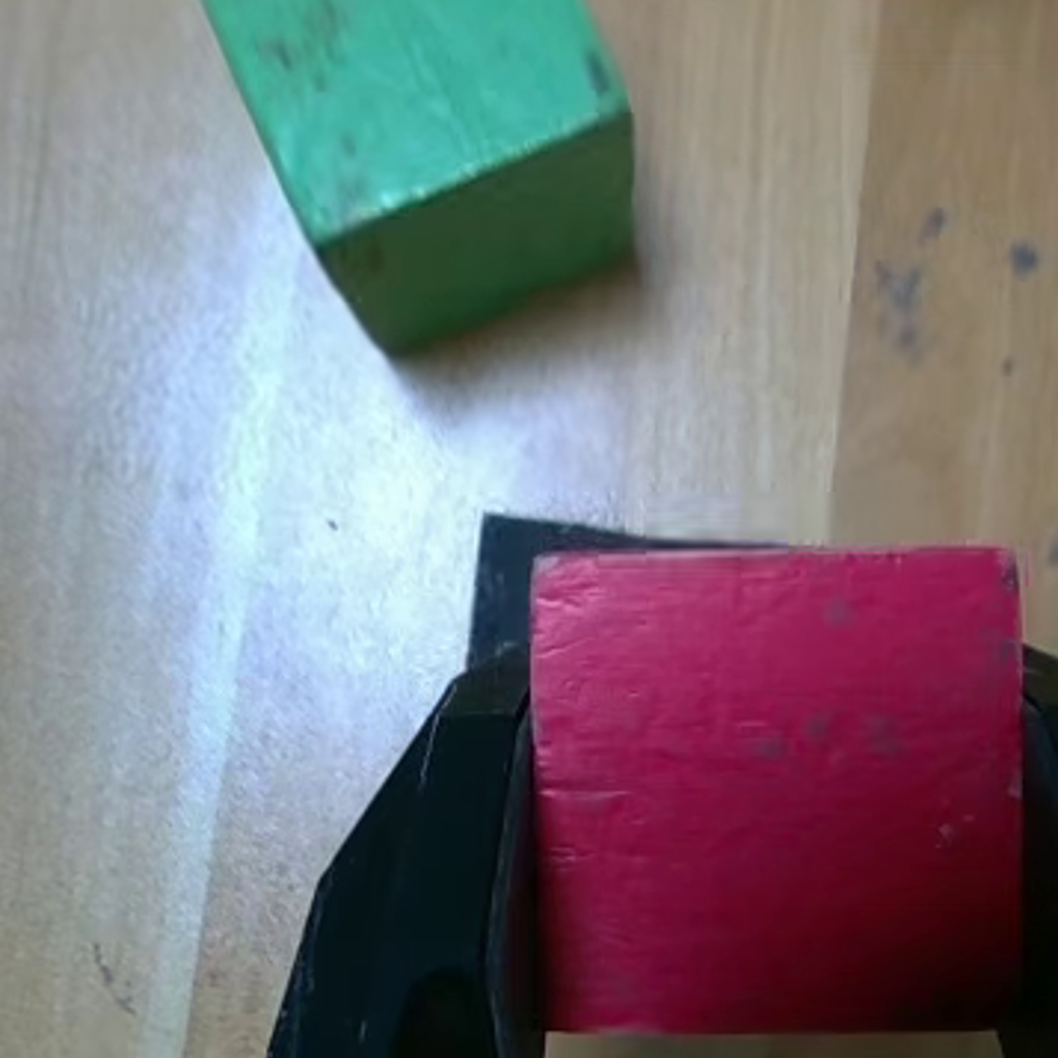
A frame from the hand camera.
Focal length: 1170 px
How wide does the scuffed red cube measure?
Approximately 1.6 in.
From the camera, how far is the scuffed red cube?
Approximately 3.7 in.
